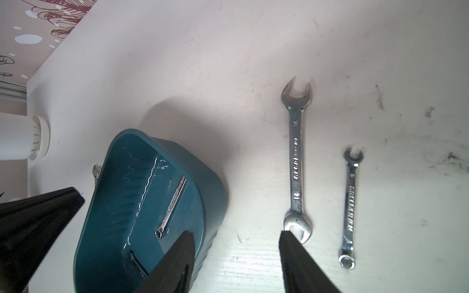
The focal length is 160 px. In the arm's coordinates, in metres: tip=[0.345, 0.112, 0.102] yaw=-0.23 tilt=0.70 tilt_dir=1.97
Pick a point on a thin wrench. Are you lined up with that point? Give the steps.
Thin wrench: pixel (160, 231)
Spot straight below the gripper: (273, 202)
Offset right in the picture ≈ -0.165 m
Offset up in the picture ≈ -0.056 m
Picture right, in the arm's axes = (cos(yaw), sin(yaw)) = (cos(-0.23), sin(-0.23)) = (0.974, -0.228)
Picture up, in the arm's axes = (-sin(yaw), cos(yaw)) = (0.228, 0.974)
Move = offset right × picture right + offset up × picture up = -0.165 × (0.974, -0.228) + (-0.056) × (0.228, 0.974) = (-0.173, -0.017) m
Goal = tip + move = (0.345, 0.112) + (-0.173, -0.017) = (0.172, 0.095) m
Length of the move = √((-0.173)² + (-0.017)²) = 0.174 m
Lined up (within 0.02 m)? 0.174 ≥ 0.02, so no
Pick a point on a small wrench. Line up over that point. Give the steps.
Small wrench: pixel (346, 258)
Spot straight below the gripper: (273, 202)
Offset right in the picture ≈ 0.064 m
Offset up in the picture ≈ -0.040 m
Picture right, in the arm's axes = (cos(yaw), sin(yaw)) = (cos(-0.23), sin(-0.23)) = (0.974, -0.228)
Picture up, in the arm's axes = (-sin(yaw), cos(yaw)) = (0.228, 0.974)
Move = offset right × picture right + offset up × picture up = 0.064 × (0.974, -0.228) + (-0.040) × (0.228, 0.974) = (0.053, -0.054) m
Goal = tip + move = (0.345, 0.112) + (0.053, -0.054) = (0.398, 0.058) m
Length of the move = √(0.053² + (-0.054)²) = 0.076 m
Already lined up (within 0.02 m)? 0.076 ≥ 0.02, so no
